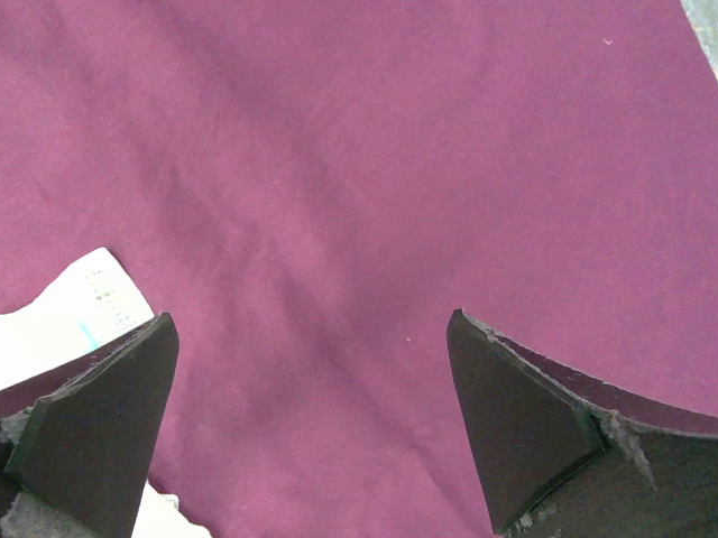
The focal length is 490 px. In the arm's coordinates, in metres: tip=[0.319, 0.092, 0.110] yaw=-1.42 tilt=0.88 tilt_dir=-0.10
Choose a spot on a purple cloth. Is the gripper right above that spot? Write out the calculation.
Purple cloth: at (343, 167)
Spot straight below the gripper: (257, 295)
Error right in the image ≈ 0.045 m
Error up in the image ≈ 0.065 m
Image right, in the arm's axes = (cos(yaw), sin(yaw)) = (cos(-1.42), sin(-1.42)) = (0.150, -0.989)
Image up, in the arm's axes = (-sin(yaw), cos(yaw)) = (0.989, 0.150)
Move = error right · image right + error up · image up = 0.045 · (0.150, -0.989) + 0.065 · (0.989, 0.150) = (0.071, -0.035) m
Target = tip + move = (0.319, 0.092) + (0.071, -0.035) = (0.390, 0.057) m
Length of the move = √(0.071² + (-0.035)²) = 0.079 m
Lined up (within 0.02 m)? 0.079 ≥ 0.02, so no
